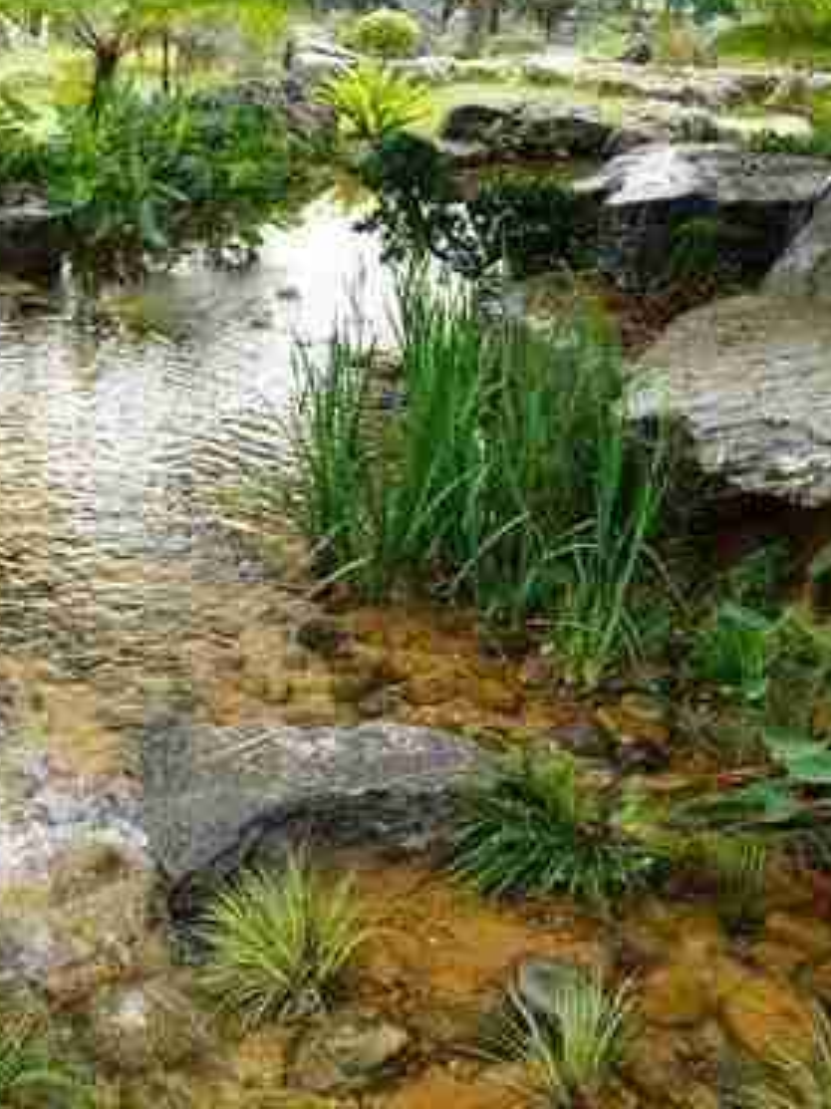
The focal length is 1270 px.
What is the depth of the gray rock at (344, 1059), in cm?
181.7
